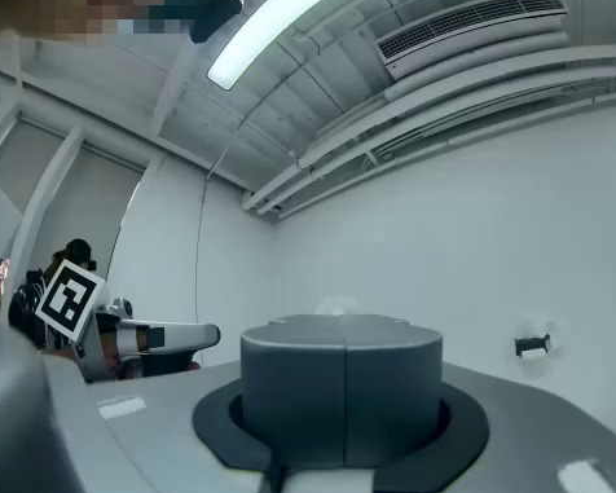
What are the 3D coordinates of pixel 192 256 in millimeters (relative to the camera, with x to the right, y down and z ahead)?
(-1096, 89, 1762)

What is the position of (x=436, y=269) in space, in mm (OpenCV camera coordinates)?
(794, 142, 1040)

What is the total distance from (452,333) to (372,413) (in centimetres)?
121.8

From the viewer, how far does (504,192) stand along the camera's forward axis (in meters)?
0.83

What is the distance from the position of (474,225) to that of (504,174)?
436 mm

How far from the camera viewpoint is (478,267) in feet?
2.82

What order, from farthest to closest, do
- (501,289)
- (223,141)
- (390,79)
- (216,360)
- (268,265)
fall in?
(268,265) > (223,141) > (216,360) > (390,79) > (501,289)

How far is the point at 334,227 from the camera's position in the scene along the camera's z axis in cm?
180.1

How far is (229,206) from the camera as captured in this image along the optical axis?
85.40 inches

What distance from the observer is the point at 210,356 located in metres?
1.60

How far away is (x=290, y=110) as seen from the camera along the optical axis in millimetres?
1511

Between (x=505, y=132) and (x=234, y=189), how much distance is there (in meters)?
2.65

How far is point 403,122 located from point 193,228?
2.00 metres

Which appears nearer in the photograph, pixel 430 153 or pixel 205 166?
pixel 430 153

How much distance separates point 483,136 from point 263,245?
239.4cm

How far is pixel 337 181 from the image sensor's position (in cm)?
192.3

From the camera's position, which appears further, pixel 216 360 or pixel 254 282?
pixel 254 282

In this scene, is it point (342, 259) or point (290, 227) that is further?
point (290, 227)

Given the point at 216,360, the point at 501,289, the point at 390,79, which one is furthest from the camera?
the point at 216,360

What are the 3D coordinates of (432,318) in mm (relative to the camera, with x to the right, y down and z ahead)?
(735, 436, 968)

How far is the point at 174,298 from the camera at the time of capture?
155.5 centimetres

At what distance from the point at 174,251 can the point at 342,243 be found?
1.52m

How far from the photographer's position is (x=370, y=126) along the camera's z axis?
1.18 m
